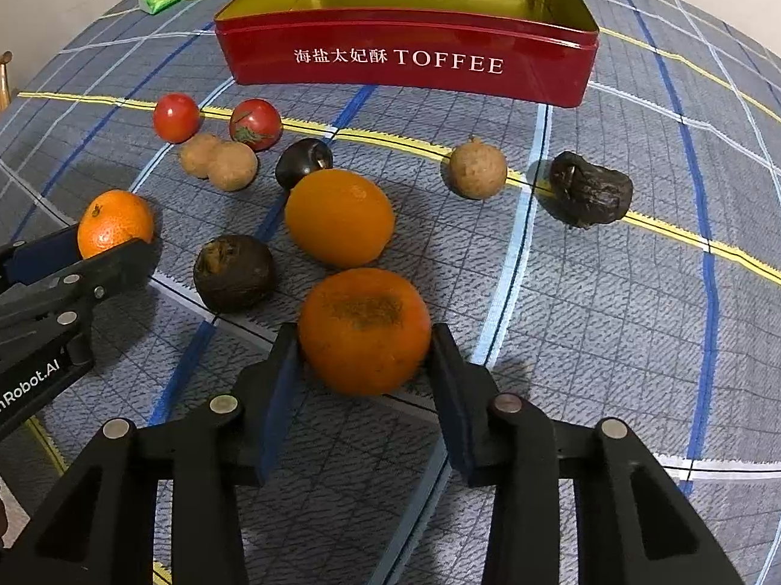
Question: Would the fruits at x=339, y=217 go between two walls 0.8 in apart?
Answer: No

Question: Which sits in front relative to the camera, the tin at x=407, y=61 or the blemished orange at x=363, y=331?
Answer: blemished orange

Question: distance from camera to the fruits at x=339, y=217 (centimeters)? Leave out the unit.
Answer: 12.7

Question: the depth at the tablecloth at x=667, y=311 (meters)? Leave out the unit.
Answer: 0.116

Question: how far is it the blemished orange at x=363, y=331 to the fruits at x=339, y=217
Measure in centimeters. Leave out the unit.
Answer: 4.3

